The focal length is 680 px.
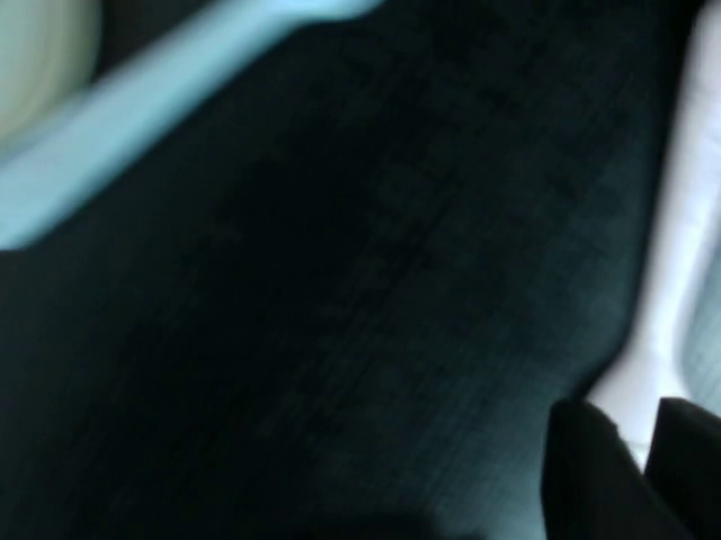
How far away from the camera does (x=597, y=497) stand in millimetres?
81

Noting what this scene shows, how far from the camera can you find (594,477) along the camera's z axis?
0.280 ft

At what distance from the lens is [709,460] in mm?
97

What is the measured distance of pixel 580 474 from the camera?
8.6 centimetres

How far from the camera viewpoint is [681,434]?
0.105m

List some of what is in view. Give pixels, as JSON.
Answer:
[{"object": "green spoon", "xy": [34, 56]}, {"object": "pale blue fork", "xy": [169, 101]}]
